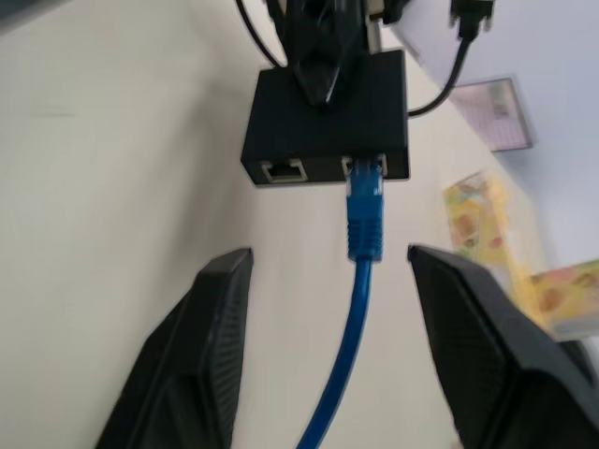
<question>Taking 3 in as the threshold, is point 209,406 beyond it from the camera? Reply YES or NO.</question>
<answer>NO</answer>
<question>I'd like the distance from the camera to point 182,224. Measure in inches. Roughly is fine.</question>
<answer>About 8 in</answer>
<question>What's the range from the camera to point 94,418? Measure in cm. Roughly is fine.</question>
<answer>About 15 cm</answer>
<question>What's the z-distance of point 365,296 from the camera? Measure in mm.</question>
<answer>About 120 mm</answer>
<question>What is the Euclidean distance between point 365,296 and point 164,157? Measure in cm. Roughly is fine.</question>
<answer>About 15 cm</answer>
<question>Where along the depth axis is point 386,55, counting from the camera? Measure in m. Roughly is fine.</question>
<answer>About 0.15 m</answer>
